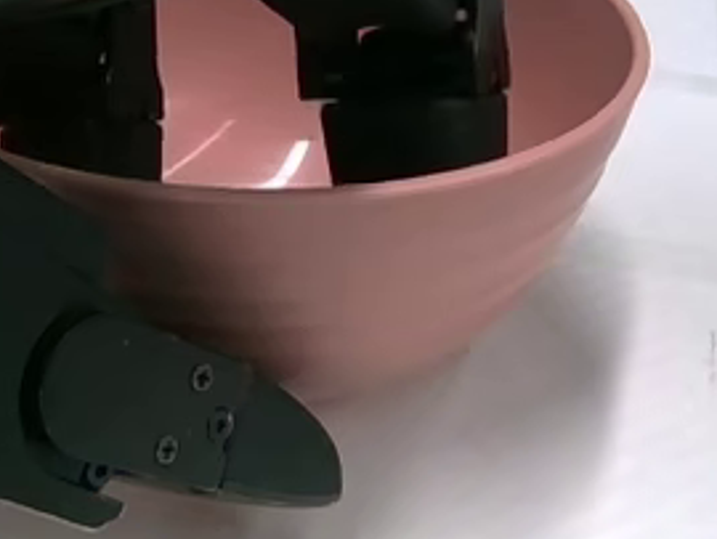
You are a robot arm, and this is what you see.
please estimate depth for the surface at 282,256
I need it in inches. 5.0 in
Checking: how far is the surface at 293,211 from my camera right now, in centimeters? 12.1 cm
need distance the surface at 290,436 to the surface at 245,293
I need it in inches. 0.8 in
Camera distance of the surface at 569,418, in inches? 7.1 in
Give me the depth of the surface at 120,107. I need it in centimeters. 15.2 cm
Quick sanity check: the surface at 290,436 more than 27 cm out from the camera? no
